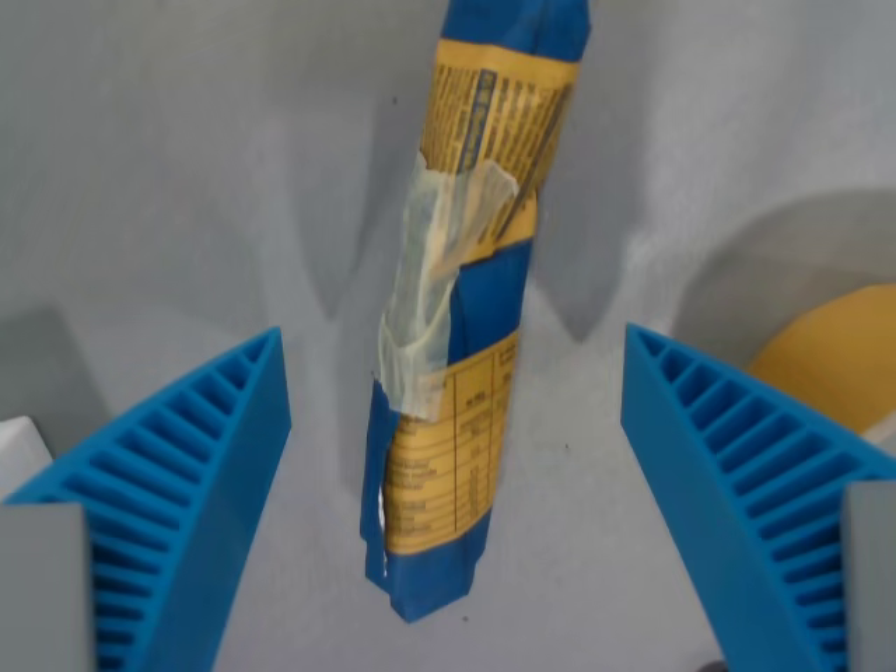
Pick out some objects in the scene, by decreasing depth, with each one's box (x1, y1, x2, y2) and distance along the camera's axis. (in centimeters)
1. orange round object: [749, 284, 896, 434]; 20.1 cm
2. blue and yellow wrapper: [361, 0, 589, 622]; 16.4 cm

